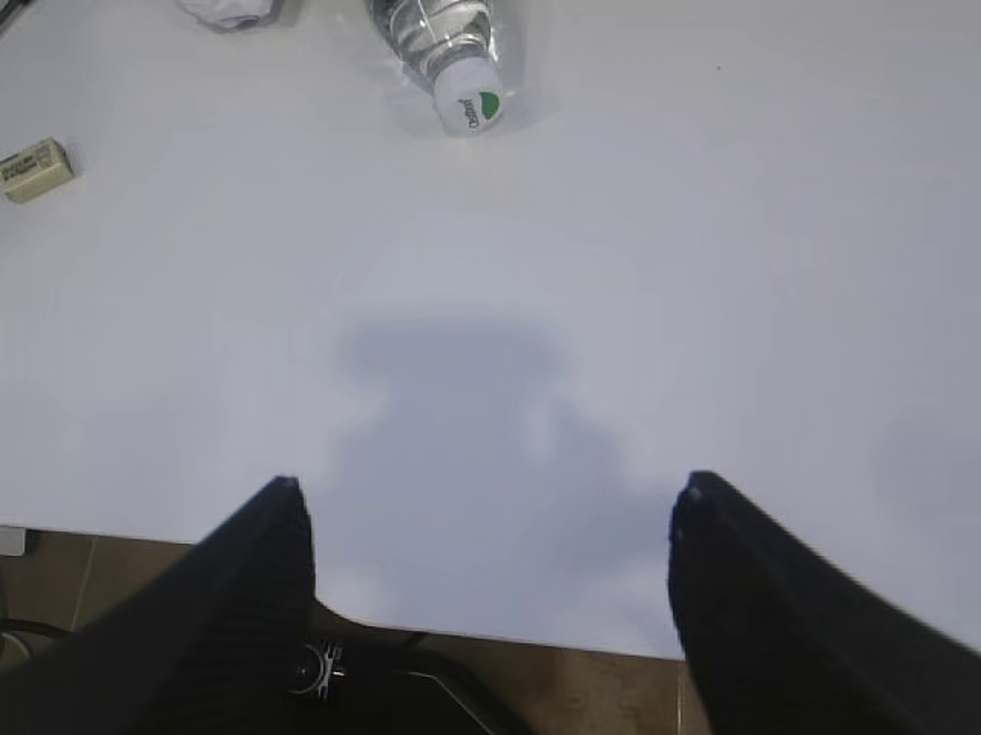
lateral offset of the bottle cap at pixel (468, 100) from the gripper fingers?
Best guess: 0.3 centimetres left.

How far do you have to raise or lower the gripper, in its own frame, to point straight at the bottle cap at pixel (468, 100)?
Offset is 3.0 centimetres up.

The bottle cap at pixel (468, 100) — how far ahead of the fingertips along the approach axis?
That'd be 26.3 centimetres.

